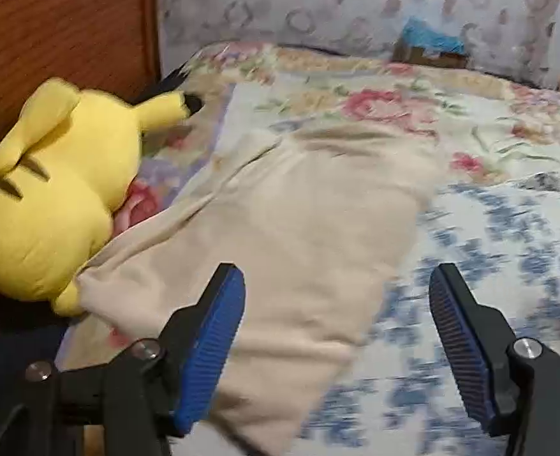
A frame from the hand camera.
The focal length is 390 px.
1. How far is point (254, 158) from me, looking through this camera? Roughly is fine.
331 millimetres
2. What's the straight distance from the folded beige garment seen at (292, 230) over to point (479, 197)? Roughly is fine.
207 millimetres
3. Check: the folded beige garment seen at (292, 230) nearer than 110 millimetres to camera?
no
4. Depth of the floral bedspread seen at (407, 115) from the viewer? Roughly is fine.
1026 millimetres
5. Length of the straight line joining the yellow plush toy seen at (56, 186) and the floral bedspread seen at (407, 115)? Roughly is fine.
901 millimetres
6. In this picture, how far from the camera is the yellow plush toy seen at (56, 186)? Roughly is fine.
490 millimetres
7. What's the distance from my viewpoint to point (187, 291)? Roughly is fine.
229 millimetres
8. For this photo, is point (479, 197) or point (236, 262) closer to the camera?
point (236, 262)
